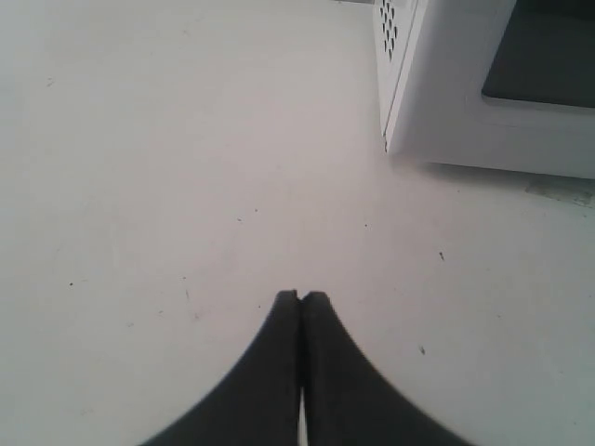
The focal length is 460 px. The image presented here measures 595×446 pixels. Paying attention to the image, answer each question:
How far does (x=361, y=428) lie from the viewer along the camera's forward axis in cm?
6.2

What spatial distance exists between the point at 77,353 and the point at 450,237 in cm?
24.4

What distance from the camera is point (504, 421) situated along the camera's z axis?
0.750 ft

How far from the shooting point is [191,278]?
0.914 ft

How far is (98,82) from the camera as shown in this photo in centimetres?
44.5

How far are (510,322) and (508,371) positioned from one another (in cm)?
3.4

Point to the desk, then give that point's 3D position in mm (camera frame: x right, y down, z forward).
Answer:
[167, 166], at (-100, -28, 358)

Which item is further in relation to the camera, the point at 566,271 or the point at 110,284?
the point at 566,271

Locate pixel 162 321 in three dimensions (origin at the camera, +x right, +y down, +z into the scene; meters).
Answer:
(-0.074, 0.066, 0.255)

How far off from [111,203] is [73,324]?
99mm

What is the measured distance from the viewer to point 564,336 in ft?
0.887

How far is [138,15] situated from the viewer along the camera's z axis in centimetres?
57.4

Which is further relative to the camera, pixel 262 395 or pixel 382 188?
pixel 382 188

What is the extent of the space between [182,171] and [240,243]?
8.9 centimetres

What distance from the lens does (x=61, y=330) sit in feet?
0.805

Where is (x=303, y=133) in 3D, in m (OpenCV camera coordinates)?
(0.007, -0.062, 0.409)

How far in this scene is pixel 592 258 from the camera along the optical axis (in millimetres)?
323

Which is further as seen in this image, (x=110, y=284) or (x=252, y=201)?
(x=252, y=201)
